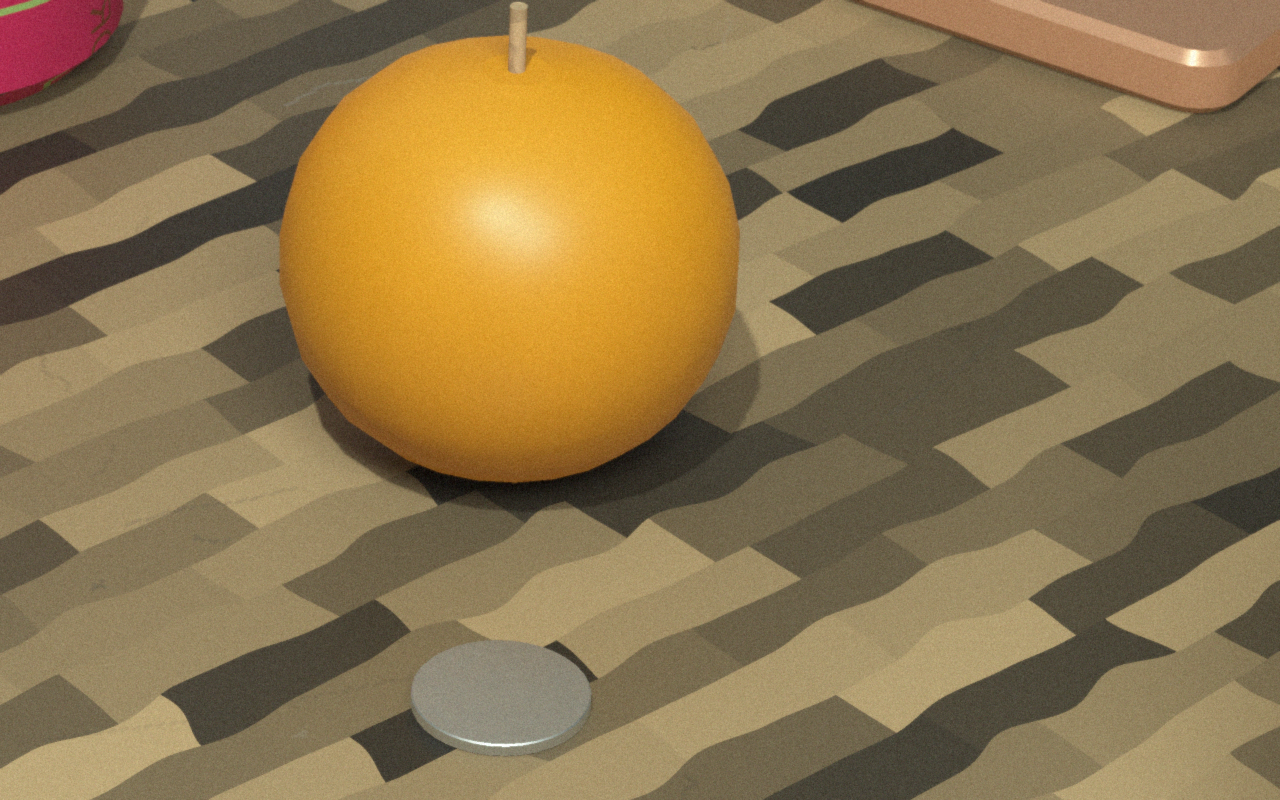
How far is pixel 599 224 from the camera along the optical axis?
636 mm

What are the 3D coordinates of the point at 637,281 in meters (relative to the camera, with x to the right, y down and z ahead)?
(0.000, -0.017, 0.638)

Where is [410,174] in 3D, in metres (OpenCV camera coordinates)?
(-0.032, -0.032, 0.638)

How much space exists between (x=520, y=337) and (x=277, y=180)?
0.399ft

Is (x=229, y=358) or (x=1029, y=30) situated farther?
(x=1029, y=30)

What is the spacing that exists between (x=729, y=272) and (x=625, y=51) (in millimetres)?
141

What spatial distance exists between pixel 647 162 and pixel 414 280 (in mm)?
38

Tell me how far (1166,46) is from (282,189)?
154mm

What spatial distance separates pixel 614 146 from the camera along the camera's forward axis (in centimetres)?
64.2

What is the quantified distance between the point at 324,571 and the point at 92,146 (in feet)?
0.427

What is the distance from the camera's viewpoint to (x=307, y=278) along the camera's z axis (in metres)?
0.649

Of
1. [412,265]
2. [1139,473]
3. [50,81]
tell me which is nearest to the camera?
[412,265]

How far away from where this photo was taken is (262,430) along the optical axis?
2.235 ft

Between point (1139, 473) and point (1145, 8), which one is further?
point (1145, 8)

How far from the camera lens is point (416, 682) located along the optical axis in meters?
0.625

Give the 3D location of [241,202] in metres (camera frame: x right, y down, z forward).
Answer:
(-0.065, -0.032, 0.739)

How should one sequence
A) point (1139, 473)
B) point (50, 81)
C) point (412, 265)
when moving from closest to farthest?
point (412, 265)
point (1139, 473)
point (50, 81)

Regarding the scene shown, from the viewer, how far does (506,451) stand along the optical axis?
25.53 inches

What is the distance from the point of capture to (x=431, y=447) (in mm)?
651

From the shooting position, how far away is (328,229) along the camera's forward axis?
64.4 centimetres

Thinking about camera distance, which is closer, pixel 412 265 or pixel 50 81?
pixel 412 265

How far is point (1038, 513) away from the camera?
0.672 meters
